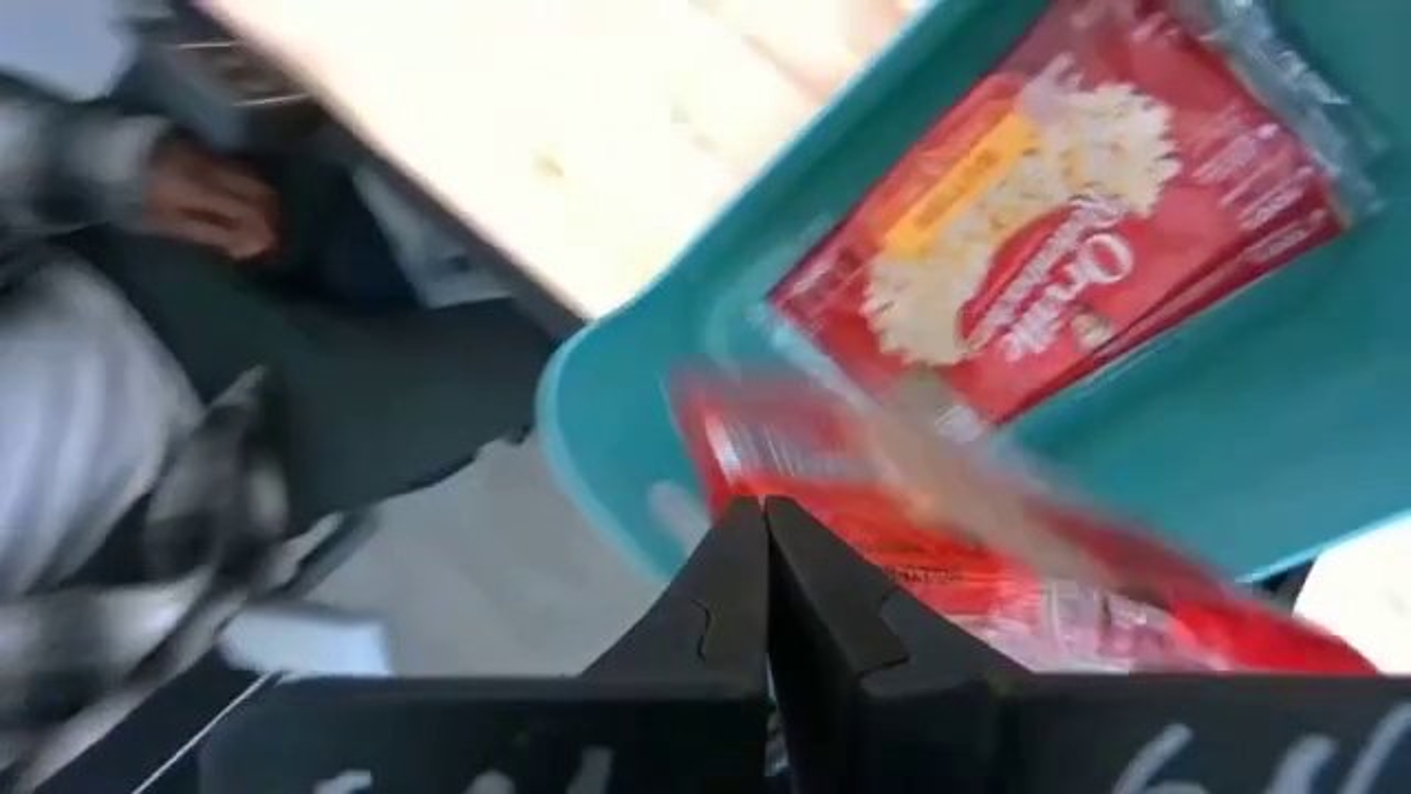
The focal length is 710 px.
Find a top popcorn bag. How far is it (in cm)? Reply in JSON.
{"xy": [1138, 166], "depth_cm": 25.5}
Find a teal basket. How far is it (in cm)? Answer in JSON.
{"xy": [1237, 433], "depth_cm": 23.9}
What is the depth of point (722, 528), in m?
0.09
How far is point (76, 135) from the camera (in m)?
0.38
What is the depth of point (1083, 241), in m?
0.27
